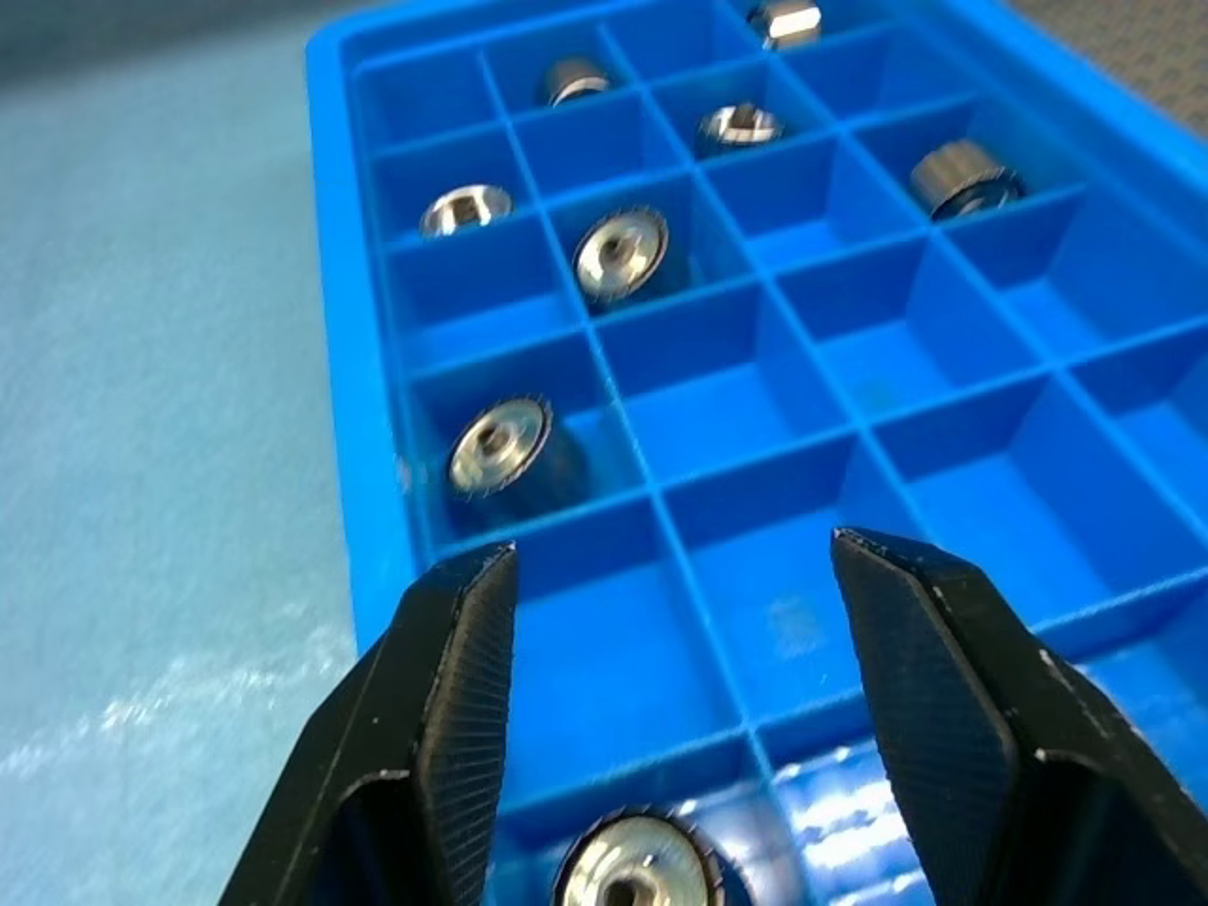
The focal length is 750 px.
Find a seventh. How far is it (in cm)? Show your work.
Position in the image: (640, 872)
Edge pixels: (569, 857), (716, 857)
Apparent size = 716 − 569 = 147 px
Physical size ≈ 2.8 cm
Depth = focal length × physical size ÷ apparent size = 750 × 2.8 ÷ 147 = 14.3 cm
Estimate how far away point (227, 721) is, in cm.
21.3
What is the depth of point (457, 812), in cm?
7.1
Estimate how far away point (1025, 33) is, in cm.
23.5
